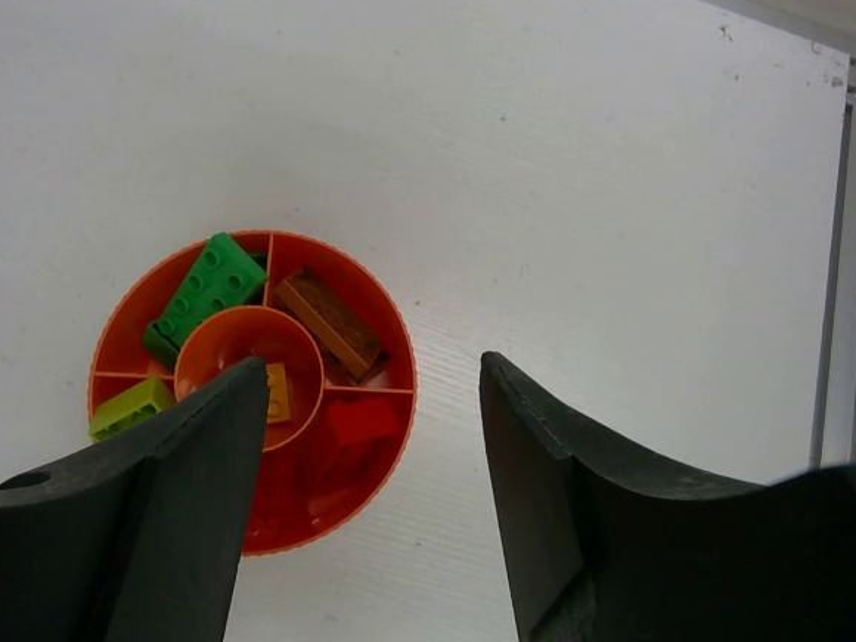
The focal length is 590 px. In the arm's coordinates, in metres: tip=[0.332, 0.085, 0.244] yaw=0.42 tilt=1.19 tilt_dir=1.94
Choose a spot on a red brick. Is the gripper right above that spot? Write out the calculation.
Red brick: pixel (354, 421)
Spot straight below the gripper: (353, 417)
Error right in the image ≈ 0.001 m
Error up in the image ≈ -0.002 m
Image right, in the arm's axes = (cos(yaw), sin(yaw)) = (cos(0.42), sin(0.42)) = (0.913, 0.408)
Image up, in the arm's axes = (-sin(yaw), cos(yaw)) = (-0.408, 0.913)
Move = error right × image right + error up × image up = 0.001 × (0.913, 0.408) + (-0.002) × (-0.408, 0.913) = (0.002, -0.001) m
Target = tip + move = (0.332, 0.085) + (0.002, -0.001) = (0.334, 0.084) m
Length of the move = √(0.002² + (-0.001)²) = 0.002 m
Lined up (within 0.02 m)? 0.002 < 0.02, so yes
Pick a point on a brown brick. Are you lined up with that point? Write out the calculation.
Brown brick: pixel (332, 325)
Spot straight below the gripper: (353, 417)
Error right in the image ≈ -0.009 m
Error up in the image ≈ 0.050 m
Image right, in the arm's axes = (cos(yaw), sin(yaw)) = (cos(0.42), sin(0.42)) = (0.913, 0.408)
Image up, in the arm's axes = (-sin(yaw), cos(yaw)) = (-0.408, 0.913)
Move = error right × image right + error up × image up = -0.009 × (0.913, 0.408) + 0.050 × (-0.408, 0.913) = (-0.029, 0.042) m
Target = tip + move = (0.332, 0.085) + (-0.029, 0.042) = (0.303, 0.127) m
Length of the move = √((-0.029)² + 0.042²) = 0.051 m
Lined up (within 0.02 m)? 0.051 ≥ 0.02, so no
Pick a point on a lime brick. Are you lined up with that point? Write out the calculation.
Lime brick: pixel (133, 406)
Spot straight below the gripper: (353, 417)
Error right in the image ≈ -0.094 m
Error up in the image ≈ 0.004 m
Image right, in the arm's axes = (cos(yaw), sin(yaw)) = (cos(0.42), sin(0.42)) = (0.913, 0.408)
Image up, in the arm's axes = (-sin(yaw), cos(yaw)) = (-0.408, 0.913)
Move = error right × image right + error up × image up = -0.094 × (0.913, 0.408) + 0.004 × (-0.408, 0.913) = (-0.087, -0.035) m
Target = tip + move = (0.332, 0.085) + (-0.087, -0.035) = (0.245, 0.050) m
Length of the move = √((-0.087)² + (-0.035)²) = 0.094 m
Lined up (within 0.02 m)? 0.094 ≥ 0.02, so no
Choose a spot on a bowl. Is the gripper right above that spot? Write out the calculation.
Bowl: pixel (118, 354)
Spot straight below the gripper: (353, 417)
Error right in the image ≈ -0.111 m
Error up in the image ≈ 0.031 m
Image right, in the arm's axes = (cos(yaw), sin(yaw)) = (cos(0.42), sin(0.42)) = (0.913, 0.408)
Image up, in the arm's axes = (-sin(yaw), cos(yaw)) = (-0.408, 0.913)
Move = error right × image right + error up × image up = -0.111 × (0.913, 0.408) + 0.031 × (-0.408, 0.913) = (-0.114, -0.017) m
Target = tip + move = (0.332, 0.085) + (-0.114, -0.017) = (0.218, 0.068) m
Length of the move = √((-0.114)² + (-0.017)²) = 0.115 m
Lined up (within 0.02 m)? 0.115 ≥ 0.02, so no
